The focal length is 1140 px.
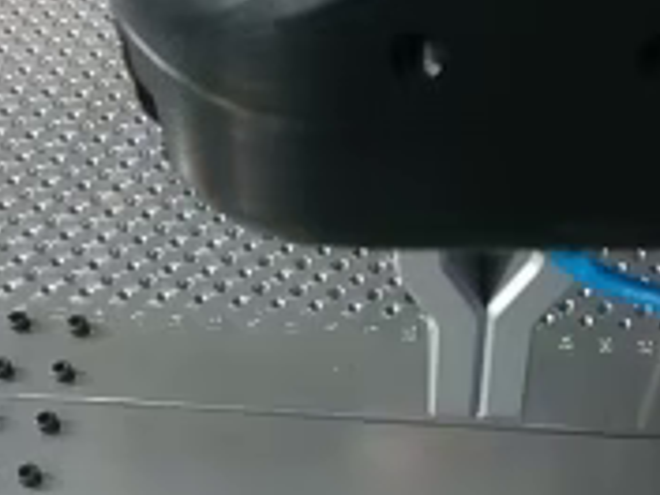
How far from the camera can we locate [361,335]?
57.6 centimetres

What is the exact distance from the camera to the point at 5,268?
2.016 ft

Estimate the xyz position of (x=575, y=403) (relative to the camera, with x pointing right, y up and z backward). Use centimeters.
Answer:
(11.9, -7.5, -54.2)

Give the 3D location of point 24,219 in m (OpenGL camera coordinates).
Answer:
(-0.168, 0.015, -0.641)

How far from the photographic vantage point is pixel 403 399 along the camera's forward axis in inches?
21.55

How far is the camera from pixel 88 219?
64.0 cm

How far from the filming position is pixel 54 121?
0.700 metres

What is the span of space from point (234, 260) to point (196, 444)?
12.1 centimetres

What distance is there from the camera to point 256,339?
1.887 feet

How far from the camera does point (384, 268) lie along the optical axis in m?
0.609

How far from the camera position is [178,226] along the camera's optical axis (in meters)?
0.635

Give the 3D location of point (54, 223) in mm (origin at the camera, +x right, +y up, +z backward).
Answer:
(-151, 13, -639)

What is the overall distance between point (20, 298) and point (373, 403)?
7.65 inches

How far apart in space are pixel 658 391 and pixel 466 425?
0.097 metres

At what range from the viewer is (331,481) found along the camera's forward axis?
51.4 centimetres
